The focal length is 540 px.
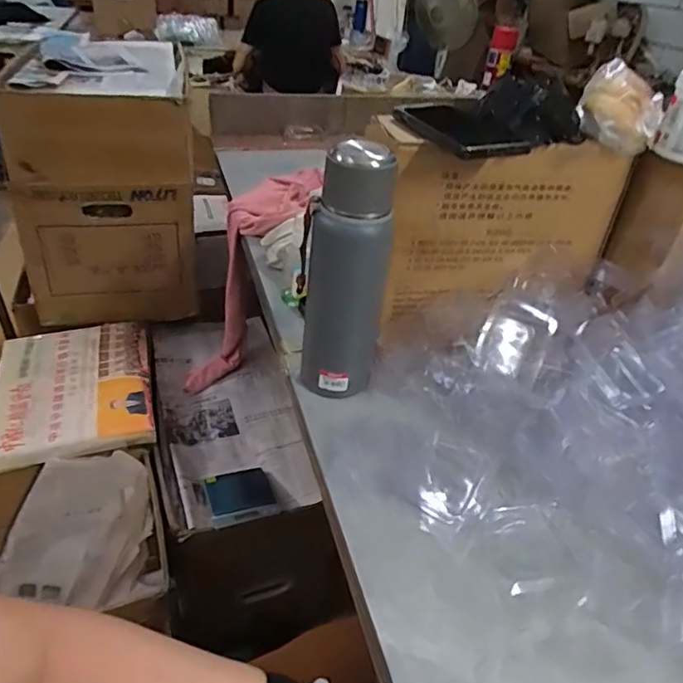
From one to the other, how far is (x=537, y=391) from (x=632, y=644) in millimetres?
231

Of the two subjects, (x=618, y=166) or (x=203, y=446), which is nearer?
(x=618, y=166)

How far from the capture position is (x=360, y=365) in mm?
637

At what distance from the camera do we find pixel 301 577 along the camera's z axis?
41.45 inches

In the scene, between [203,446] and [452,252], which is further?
[203,446]

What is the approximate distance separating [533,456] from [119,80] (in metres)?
1.08

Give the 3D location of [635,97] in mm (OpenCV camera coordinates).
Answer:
(304, -253, 562)

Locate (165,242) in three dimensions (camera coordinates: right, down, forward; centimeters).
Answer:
(-36.6, -20.5, 110.5)

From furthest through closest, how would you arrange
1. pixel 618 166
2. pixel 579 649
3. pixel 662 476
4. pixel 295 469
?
pixel 295 469
pixel 618 166
pixel 662 476
pixel 579 649

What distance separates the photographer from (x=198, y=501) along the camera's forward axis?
3.035 ft

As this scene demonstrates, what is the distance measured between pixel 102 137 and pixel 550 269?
0.78 meters

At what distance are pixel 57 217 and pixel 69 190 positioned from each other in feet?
0.20

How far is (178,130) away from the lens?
986 mm

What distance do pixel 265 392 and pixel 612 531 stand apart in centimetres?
78.5

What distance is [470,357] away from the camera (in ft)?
2.00

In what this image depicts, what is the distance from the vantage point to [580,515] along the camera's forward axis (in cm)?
51.6

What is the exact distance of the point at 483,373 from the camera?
600 millimetres

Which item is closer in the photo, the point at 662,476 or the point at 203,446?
the point at 662,476

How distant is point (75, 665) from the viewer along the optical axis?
1.090 ft

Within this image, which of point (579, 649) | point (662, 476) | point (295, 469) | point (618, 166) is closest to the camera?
point (579, 649)

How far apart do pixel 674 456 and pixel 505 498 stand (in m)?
0.17

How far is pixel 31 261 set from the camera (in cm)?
108.1

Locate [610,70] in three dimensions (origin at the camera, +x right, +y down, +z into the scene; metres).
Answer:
(0.289, -0.292, 0.582)
